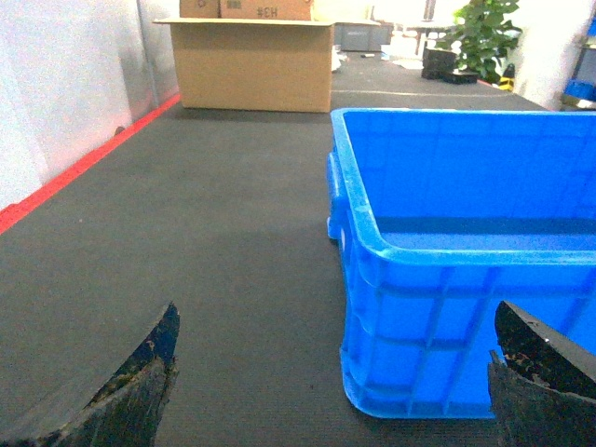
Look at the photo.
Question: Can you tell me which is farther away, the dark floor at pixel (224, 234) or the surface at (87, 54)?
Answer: The surface at (87, 54)

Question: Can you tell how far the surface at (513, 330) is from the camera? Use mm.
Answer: 96 millimeters

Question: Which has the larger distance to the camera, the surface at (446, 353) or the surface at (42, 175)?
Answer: The surface at (42, 175)

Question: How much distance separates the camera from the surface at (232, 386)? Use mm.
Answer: 330 millimeters

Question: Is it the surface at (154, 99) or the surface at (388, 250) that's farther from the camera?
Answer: The surface at (154, 99)

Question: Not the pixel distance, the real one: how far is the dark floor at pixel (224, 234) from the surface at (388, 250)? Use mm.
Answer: 360 millimeters

